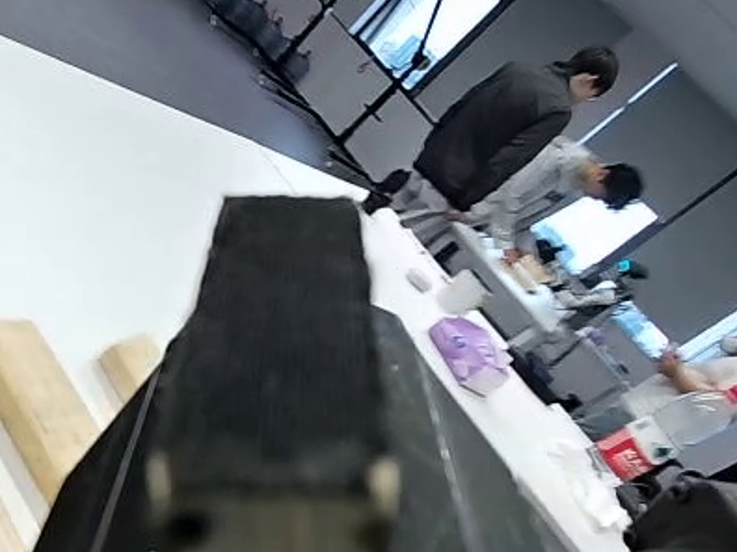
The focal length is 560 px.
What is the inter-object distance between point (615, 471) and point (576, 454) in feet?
0.28

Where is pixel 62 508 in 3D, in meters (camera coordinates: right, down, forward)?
(-0.043, 0.032, 0.074)

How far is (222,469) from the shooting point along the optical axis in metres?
0.07

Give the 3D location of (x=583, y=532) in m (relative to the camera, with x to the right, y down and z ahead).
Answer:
(0.324, 0.392, 0.894)

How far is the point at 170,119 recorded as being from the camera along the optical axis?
2.390 ft

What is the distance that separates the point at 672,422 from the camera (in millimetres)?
1080

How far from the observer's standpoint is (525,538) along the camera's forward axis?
0.259ft

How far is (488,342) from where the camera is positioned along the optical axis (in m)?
0.97

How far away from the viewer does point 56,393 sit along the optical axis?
28.2 cm

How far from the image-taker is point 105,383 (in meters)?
0.34

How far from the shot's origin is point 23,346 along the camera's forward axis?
288mm

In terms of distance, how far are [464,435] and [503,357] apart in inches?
38.10

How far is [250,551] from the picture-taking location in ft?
0.22

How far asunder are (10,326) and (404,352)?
0.28m

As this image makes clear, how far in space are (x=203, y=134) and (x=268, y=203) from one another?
0.77 meters

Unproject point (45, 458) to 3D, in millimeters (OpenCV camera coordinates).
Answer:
(-155, 88, 254)
